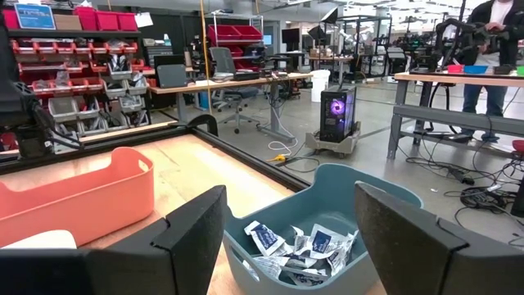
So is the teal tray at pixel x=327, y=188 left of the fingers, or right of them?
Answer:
Right.
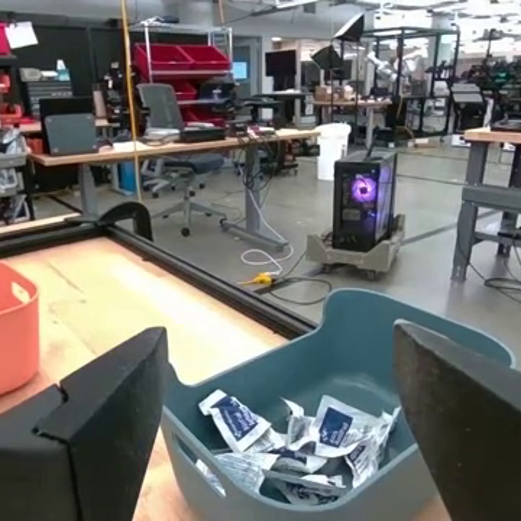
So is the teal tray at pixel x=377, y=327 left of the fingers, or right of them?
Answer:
Right.
